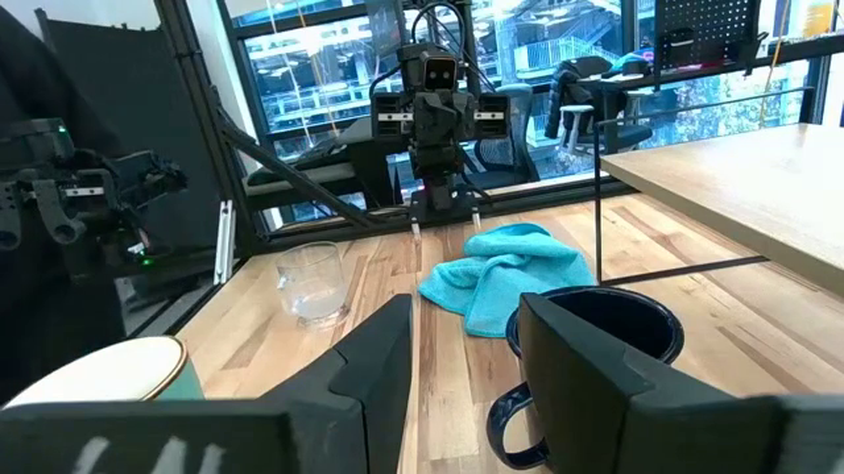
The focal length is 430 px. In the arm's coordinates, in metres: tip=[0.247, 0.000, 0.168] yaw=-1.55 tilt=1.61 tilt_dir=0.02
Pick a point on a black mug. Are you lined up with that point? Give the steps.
Black mug: pixel (625, 314)
Where the gripper would land if lowered vertically: below the picture
Gap right in the picture ≈ 0.107 m
Gap up in the picture ≈ 0.165 m
Picture right, in the arm's axes = (cos(yaw), sin(yaw)) = (cos(-1.55), sin(-1.55)) = (0.021, -1.000)
Picture up, in the arm's axes = (-sin(yaw), cos(yaw)) = (1.000, 0.021)
Move = gap right × picture right + gap up × picture up = 0.107 × (0.021, -1.000) + 0.165 × (1.000, 0.021) = (0.167, -0.104) m
New position = tip + move = (0.247, 0.000) + (0.167, -0.104) = (0.414, -0.104) m
Distance to move = √(0.167² + (-0.104)²) = 0.197 m
Lined up (within 0.02 m)? 0.197 ≥ 0.02, so no
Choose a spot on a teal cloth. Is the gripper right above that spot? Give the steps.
Teal cloth: pixel (517, 262)
Where the gripper would land if lowered vertically: below the picture
Gap right in the picture ≈ 0.071 m
Gap up in the picture ≈ 0.387 m
Picture right, in the arm's axes = (cos(yaw), sin(yaw)) = (cos(-1.55), sin(-1.55)) = (0.021, -1.000)
Picture up, in the arm's axes = (-sin(yaw), cos(yaw)) = (1.000, 0.021)
Move = gap right × picture right + gap up × picture up = 0.071 × (0.021, -1.000) + 0.387 × (1.000, 0.021) = (0.388, -0.063) m
New position = tip + move = (0.247, 0.000) + (0.388, -0.063) = (0.635, -0.063) m
Distance to move = √(0.388² + (-0.063)²) = 0.393 m
Lined up (within 0.02 m)? 0.393 ≥ 0.02, so no
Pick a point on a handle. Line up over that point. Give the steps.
Handle: pixel (508, 406)
Where the gripper would land if lowered vertically: below the picture
Gap right in the picture ≈ 0.015 m
Gap up in the picture ≈ 0.106 m
Picture right, in the arm's axes = (cos(yaw), sin(yaw)) = (cos(-1.55), sin(-1.55)) = (0.021, -1.000)
Picture up, in the arm's axes = (-sin(yaw), cos(yaw)) = (1.000, 0.021)
Move = gap right × picture right + gap up × picture up = 0.015 × (0.021, -1.000) + 0.106 × (1.000, 0.021) = (0.106, -0.013) m
New position = tip + move = (0.247, 0.000) + (0.106, -0.013) = (0.353, -0.013) m
Distance to move = √(0.106² + (-0.013)²) = 0.107 m
Lined up before the move (within 0.02 m)? 0.107 ≥ 0.02, so no
